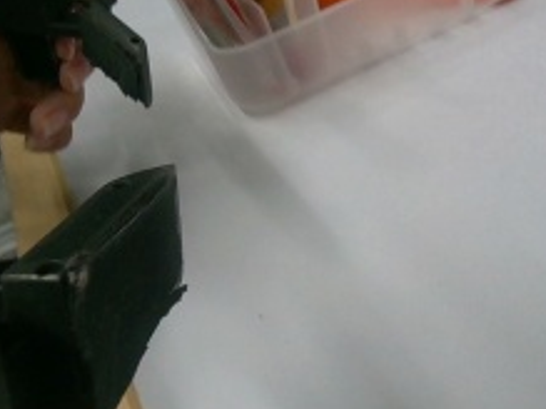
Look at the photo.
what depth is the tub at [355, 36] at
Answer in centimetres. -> 30.5 centimetres, roughly.
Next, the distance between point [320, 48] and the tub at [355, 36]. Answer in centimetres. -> It comes to 2.3 centimetres.
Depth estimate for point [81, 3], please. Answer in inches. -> About 8.1 inches from the camera.
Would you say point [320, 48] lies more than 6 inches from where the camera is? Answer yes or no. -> Yes
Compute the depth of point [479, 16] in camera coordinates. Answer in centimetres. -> Around 33.5 centimetres.
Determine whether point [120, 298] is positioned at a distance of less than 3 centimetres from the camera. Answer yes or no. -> No
